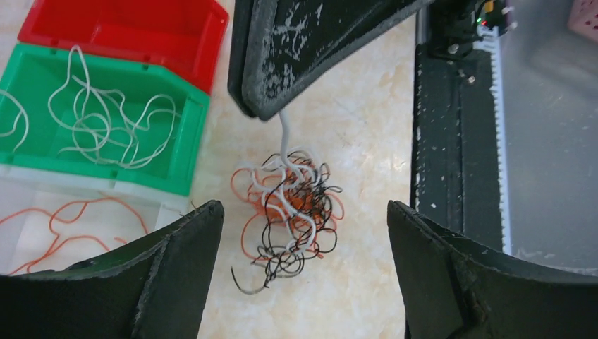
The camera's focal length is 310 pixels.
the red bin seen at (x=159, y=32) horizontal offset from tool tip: Left by 19.3 cm
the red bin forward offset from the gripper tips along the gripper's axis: 31.7 cm
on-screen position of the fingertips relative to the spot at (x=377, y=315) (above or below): Above
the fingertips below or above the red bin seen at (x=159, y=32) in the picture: Below
